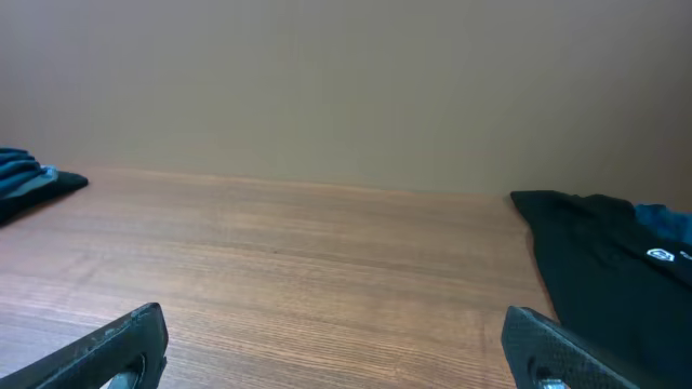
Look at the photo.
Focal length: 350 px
the cloth at (616, 270) from gripper fingertips: 42.1 centimetres
